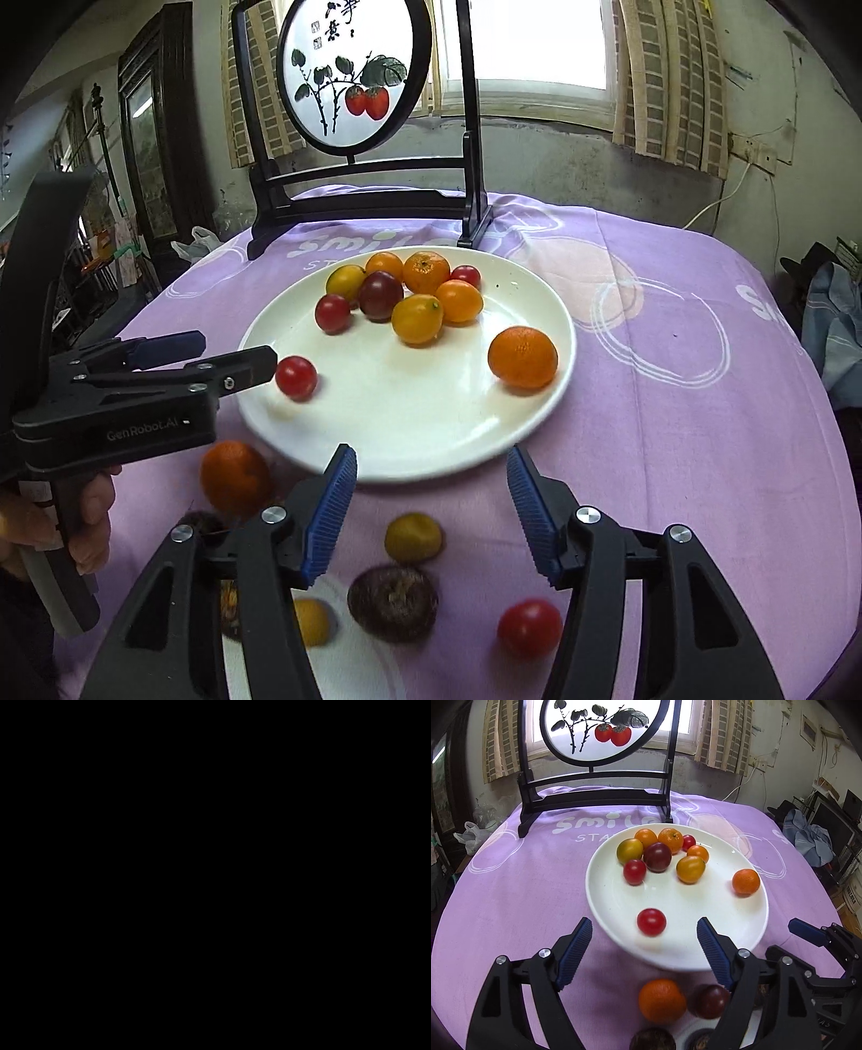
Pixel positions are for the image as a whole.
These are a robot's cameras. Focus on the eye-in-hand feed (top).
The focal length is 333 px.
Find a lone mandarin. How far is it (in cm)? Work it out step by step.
Location: (523, 356)
Endpoints: (501, 382), (547, 336)
Span in the image = √((547 - 501)² + (382 - 336)²) = 65 px
True span ≈ 3.9 cm
Distance from the camera = focal length · true span / span in the image = 333 · 3.9 / 65 = 20.0 cm
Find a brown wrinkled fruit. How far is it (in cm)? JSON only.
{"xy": [392, 602], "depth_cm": 11.9}
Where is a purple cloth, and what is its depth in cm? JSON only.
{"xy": [701, 459], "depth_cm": 16.0}
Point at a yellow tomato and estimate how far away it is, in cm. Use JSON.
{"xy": [414, 537], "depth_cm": 14.1}
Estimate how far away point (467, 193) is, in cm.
35.0
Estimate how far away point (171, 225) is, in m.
1.103
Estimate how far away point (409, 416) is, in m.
0.211
